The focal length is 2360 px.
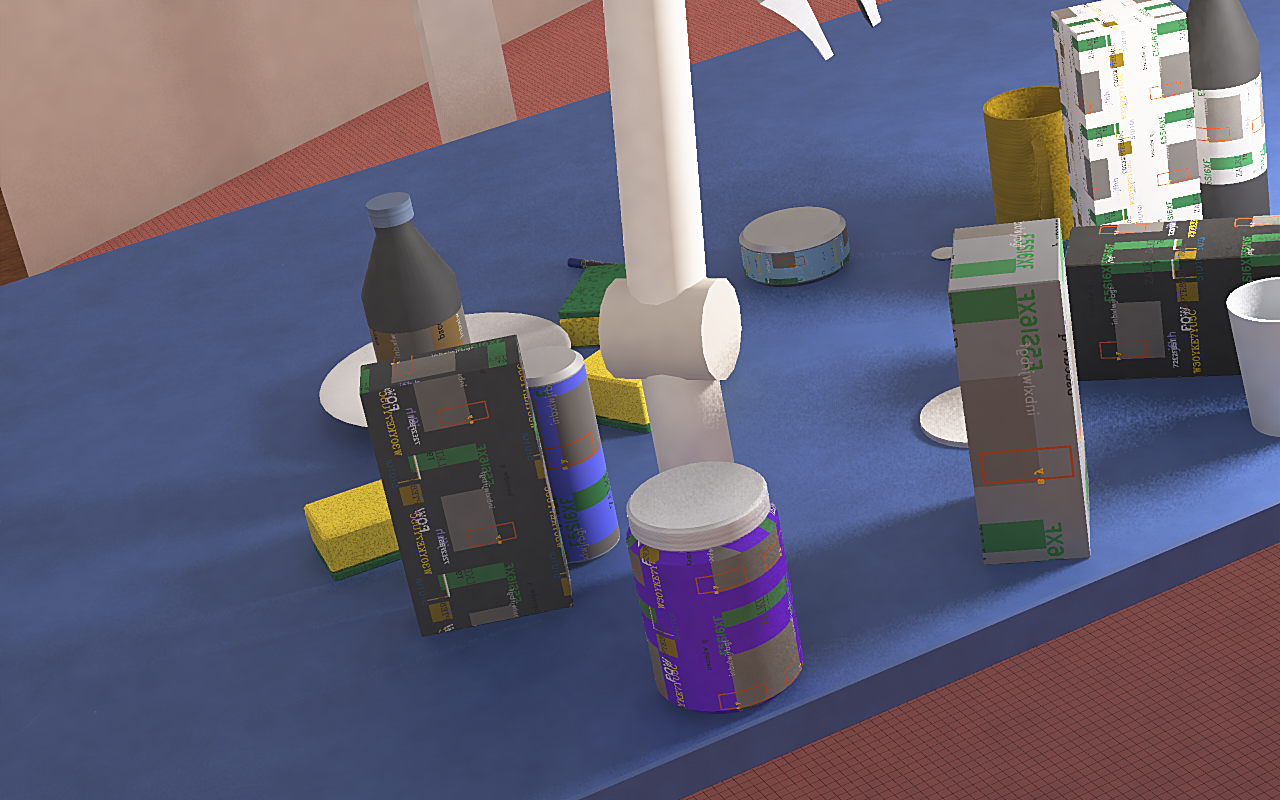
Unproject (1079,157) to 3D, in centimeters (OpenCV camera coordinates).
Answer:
(31.8, -17.6, 171.1)

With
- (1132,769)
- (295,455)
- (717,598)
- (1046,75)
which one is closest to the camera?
(717,598)

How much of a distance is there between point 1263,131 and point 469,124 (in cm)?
191.7

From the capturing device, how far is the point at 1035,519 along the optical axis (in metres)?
1.397

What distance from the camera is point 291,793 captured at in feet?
4.366

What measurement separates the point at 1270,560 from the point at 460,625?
5.248ft

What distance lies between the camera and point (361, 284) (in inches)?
79.06

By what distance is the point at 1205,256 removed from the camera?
1547 millimetres

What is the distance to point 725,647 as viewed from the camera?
1.298m

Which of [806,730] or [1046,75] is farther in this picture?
[1046,75]

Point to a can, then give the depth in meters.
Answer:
[572, 452], 1.470 meters

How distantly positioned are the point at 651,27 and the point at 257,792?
48.5 centimetres

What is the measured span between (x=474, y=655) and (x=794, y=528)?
0.222 m

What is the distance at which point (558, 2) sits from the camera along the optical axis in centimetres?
538.4

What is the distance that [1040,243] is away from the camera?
1376mm

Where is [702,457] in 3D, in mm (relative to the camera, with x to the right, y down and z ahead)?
(37, 34, 1394)

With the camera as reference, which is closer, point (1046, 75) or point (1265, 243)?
point (1265, 243)

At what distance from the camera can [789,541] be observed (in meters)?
1.485
